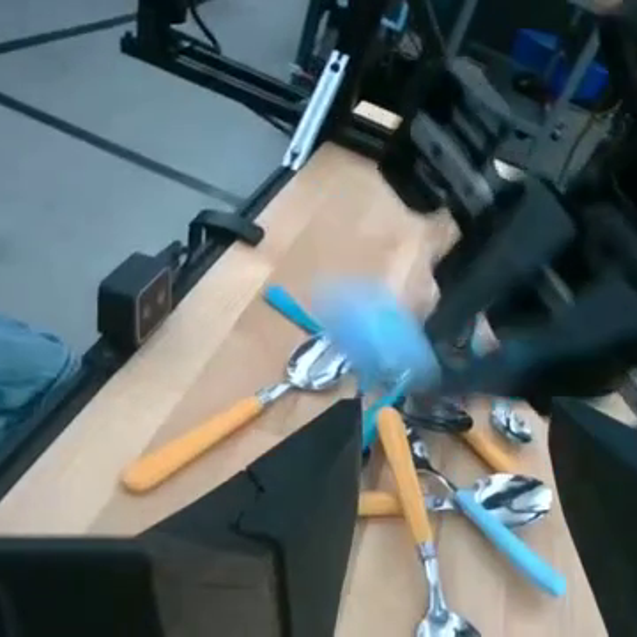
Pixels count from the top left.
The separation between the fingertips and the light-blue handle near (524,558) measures 0.28 m.
